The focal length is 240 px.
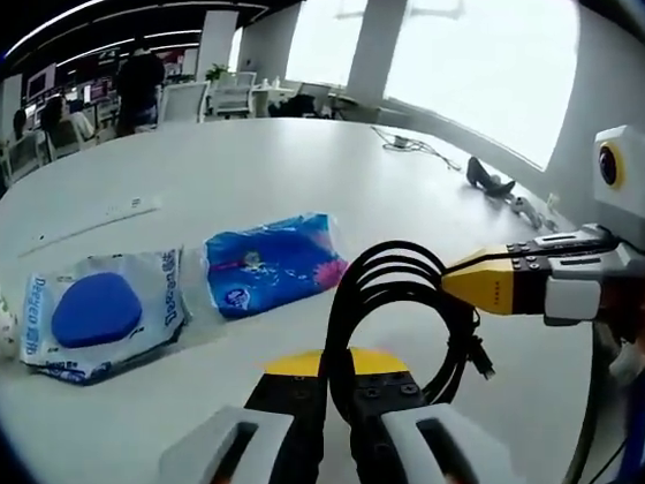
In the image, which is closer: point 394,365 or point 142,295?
point 394,365

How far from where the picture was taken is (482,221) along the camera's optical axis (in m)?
0.44

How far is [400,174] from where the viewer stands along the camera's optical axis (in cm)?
55.2

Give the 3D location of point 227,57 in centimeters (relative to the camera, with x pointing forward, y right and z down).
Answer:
(389.9, -211.1, -405.0)

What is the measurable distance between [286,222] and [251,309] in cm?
10.0

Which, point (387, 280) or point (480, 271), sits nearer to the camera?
point (480, 271)

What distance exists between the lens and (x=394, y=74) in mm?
2025

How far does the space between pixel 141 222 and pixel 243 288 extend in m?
0.19

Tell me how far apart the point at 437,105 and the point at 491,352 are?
89.66 inches

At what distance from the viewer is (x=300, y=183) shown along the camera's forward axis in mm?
411

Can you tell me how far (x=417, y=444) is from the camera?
4.1 cm

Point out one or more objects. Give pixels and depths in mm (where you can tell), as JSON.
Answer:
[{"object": "coiled black cable", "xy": [397, 296]}, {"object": "blue tissue pack", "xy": [273, 264], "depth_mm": 229}, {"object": "thin white strip", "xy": [92, 225]}, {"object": "white table", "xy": [282, 174], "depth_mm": 431}, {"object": "thin cord", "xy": [410, 144]}]

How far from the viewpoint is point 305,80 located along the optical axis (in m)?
3.19

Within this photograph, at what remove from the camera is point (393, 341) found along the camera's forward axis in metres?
0.20

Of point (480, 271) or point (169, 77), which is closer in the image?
point (480, 271)

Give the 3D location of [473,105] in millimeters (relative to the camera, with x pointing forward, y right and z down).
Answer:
(1513, 1255, -1152)

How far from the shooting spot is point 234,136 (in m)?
0.60

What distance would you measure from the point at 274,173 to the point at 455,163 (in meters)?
0.79
